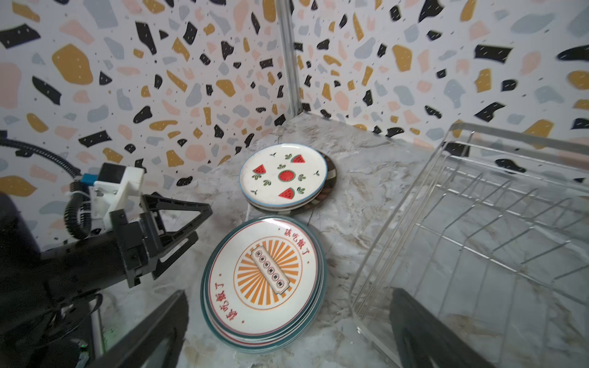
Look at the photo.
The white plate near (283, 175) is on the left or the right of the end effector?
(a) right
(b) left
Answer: b
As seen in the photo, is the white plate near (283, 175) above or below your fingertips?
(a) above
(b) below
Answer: a
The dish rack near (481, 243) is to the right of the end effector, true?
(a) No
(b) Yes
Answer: b
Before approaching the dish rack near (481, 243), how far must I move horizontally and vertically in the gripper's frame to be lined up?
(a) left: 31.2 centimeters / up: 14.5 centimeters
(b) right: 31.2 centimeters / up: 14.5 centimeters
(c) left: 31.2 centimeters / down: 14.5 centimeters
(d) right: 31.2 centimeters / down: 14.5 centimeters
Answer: d
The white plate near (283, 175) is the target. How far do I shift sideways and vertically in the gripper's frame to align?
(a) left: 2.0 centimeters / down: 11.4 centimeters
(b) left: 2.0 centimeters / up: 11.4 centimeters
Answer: a
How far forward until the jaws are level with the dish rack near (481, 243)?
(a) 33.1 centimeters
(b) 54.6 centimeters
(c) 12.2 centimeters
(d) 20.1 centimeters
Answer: d
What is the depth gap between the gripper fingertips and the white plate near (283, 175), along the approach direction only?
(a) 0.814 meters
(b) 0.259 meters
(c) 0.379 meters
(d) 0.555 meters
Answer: c
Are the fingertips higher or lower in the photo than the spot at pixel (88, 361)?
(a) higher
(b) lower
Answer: a
